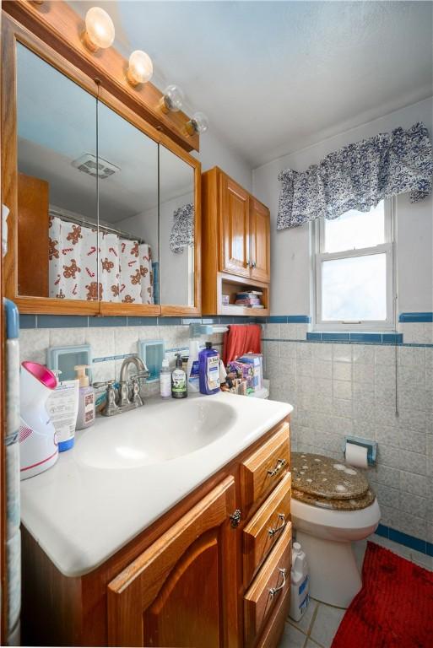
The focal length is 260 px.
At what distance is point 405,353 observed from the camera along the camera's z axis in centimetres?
149

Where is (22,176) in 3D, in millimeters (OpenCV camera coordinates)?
(-538, -408, 729)

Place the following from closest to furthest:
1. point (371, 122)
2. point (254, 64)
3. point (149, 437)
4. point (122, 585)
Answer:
point (122, 585), point (149, 437), point (254, 64), point (371, 122)

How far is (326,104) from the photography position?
1.47 metres

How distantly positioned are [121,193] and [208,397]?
0.91 metres

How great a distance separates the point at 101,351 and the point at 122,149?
0.78 meters

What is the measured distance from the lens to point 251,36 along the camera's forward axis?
3.61 ft

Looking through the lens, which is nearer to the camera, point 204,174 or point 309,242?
point 204,174

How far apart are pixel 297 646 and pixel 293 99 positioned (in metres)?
2.55

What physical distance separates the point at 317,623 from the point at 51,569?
52.2 inches

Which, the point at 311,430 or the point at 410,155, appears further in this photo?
the point at 311,430

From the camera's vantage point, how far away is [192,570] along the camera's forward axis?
1.93 ft

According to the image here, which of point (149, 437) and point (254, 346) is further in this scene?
point (254, 346)

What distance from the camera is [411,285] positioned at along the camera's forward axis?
1.49 metres

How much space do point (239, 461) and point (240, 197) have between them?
1.37 meters

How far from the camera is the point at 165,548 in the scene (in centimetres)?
52

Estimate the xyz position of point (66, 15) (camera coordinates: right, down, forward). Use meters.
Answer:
(-0.44, -0.90, 0.77)

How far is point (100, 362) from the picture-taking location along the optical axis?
1041mm

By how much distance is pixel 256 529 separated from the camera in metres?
0.81

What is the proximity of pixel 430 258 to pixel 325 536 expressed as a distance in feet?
4.89

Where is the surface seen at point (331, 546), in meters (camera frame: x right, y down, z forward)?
(0.54, 1.04, 1.23)

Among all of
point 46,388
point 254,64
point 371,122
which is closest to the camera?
point 46,388

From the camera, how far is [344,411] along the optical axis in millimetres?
1673
